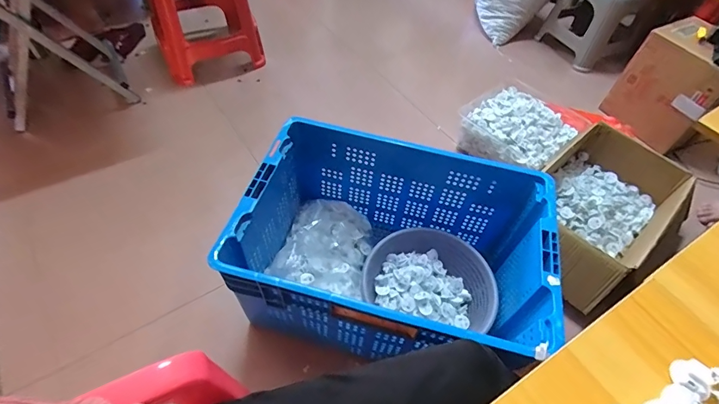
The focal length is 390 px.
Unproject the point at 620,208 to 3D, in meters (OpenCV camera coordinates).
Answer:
(0.744, 0.018, 1.119)

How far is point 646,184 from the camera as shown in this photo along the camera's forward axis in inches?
46.23

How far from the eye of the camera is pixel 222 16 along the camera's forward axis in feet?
5.23

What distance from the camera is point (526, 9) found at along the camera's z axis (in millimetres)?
1643

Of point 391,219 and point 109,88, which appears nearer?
point 391,219

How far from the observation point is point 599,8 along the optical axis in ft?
5.01

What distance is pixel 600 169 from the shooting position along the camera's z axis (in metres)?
1.21

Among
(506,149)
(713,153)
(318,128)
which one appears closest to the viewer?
(318,128)

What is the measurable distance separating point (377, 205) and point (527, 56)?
1173 millimetres

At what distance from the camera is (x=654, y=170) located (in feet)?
3.80

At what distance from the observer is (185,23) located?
1430 millimetres

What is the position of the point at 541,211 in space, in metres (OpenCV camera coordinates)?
(0.359, 0.019, 0.774)

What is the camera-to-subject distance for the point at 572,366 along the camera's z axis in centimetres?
34.8

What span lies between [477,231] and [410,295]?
0.25 metres

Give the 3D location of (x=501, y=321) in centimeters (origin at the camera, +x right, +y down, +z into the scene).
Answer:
(29.1, 24.6, 80.5)

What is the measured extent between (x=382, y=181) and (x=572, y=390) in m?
0.66

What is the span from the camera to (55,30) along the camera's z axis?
1333 mm

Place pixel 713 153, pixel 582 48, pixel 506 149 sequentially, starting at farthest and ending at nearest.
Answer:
pixel 582 48 → pixel 713 153 → pixel 506 149

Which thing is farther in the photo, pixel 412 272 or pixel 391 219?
pixel 391 219

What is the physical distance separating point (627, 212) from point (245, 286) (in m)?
1.06

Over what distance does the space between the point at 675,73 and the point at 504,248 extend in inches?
34.40

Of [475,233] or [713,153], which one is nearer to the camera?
[475,233]

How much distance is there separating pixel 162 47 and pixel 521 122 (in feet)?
3.94
